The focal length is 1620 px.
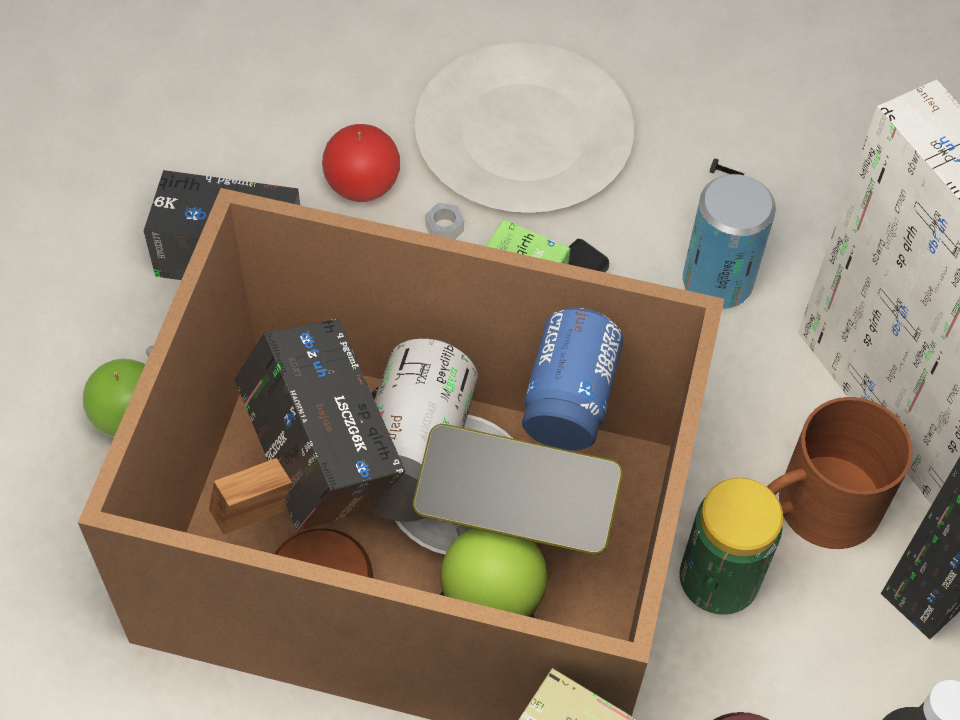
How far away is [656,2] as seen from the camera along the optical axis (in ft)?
5.530

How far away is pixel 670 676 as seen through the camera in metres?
1.299

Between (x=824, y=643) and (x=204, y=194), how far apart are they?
26.04 inches

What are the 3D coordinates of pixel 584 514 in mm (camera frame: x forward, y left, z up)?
(1210, -78, -115)

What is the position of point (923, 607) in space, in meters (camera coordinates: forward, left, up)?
(1.298, -0.355, -0.198)

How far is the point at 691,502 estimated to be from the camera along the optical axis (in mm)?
1382

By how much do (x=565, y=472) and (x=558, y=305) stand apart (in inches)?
5.39

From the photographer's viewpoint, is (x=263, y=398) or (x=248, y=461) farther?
(x=248, y=461)

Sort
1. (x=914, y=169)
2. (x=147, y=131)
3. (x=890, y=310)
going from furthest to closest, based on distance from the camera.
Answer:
(x=147, y=131), (x=890, y=310), (x=914, y=169)

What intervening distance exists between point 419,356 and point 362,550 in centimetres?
16.4

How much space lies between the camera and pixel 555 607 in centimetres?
132.5

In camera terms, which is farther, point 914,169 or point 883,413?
point 883,413

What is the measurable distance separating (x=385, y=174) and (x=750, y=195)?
1.105ft

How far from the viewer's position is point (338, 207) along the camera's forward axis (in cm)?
153.7

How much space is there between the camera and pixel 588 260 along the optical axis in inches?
58.56

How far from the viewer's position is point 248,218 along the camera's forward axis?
1.275m

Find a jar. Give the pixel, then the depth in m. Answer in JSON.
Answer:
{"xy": [572, 378], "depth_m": 1.193}

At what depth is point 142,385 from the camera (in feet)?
3.856
